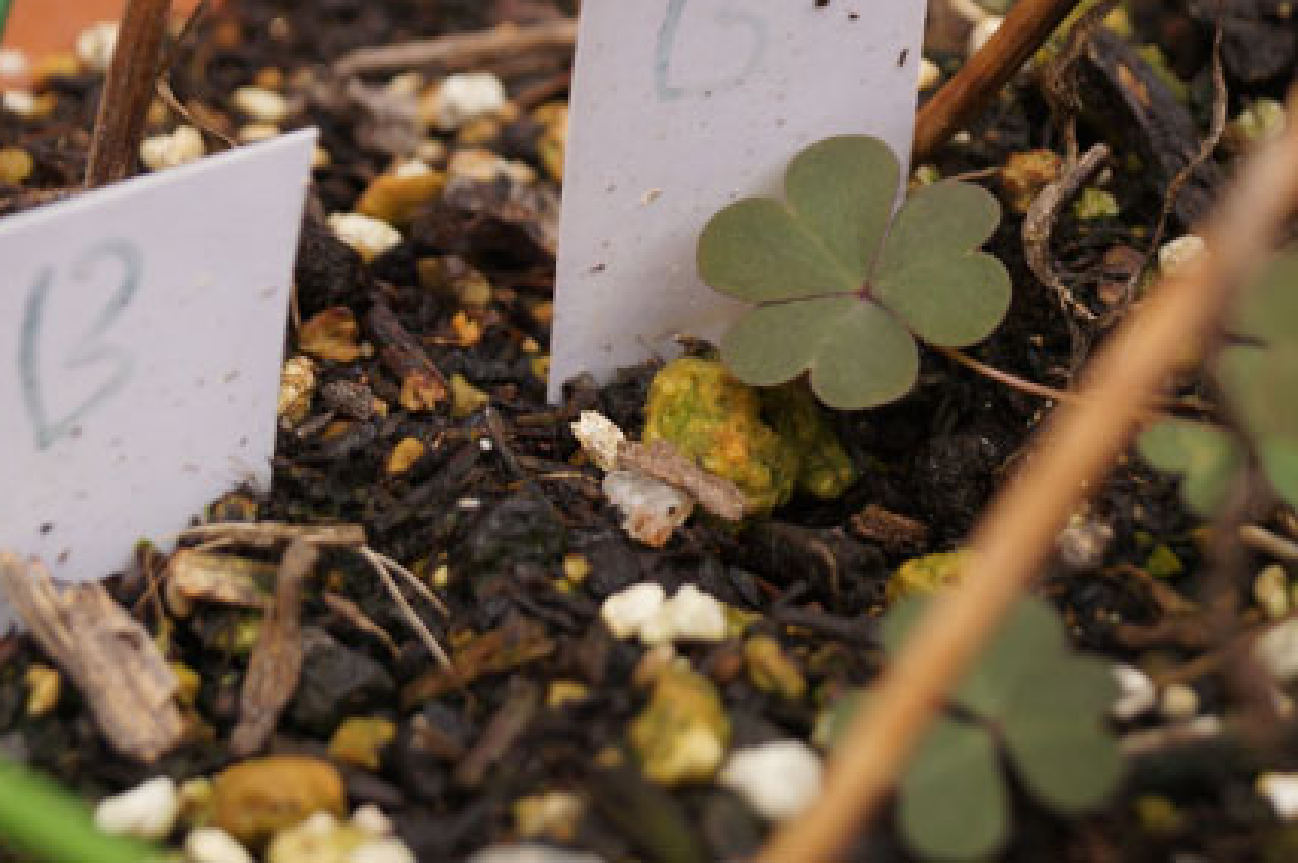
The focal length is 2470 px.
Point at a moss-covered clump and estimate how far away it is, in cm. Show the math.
Position in the image: (746, 433)
Edges: (649, 387), (852, 481)
Span in pixels = √((852 − 649)² + (481 − 387)²) = 224 px
Physical span ≈ 1.3 cm
Depth = focal length × physical span ÷ span in pixels = 2470 × 1.3 ÷ 224 = 14.3 cm
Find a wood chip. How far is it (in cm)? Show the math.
Position in the image: (98, 657)
Edges: (10, 554), (174, 746)
Span in pixels = √((174 − 10)² + (746 − 554)²) = 253 px
Physical span ≈ 1.3 cm
Depth = focal length × physical span ÷ span in pixels = 2470 × 1.3 ÷ 253 = 12.7 cm
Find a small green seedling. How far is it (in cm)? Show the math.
Position in the image: (852, 275)
Edges: (715, 290), (995, 259)
Span in pixels = √((995 − 715)² + (290 − 259)²) = 282 px
Physical span ≈ 1.6 cm
Depth = focal length × physical span ÷ span in pixels = 2470 × 1.6 ÷ 282 = 14.0 cm
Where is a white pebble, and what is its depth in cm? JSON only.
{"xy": [773, 779], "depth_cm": 11.6}
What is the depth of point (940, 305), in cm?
13.5
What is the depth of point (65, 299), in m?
0.120
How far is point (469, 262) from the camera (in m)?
0.160
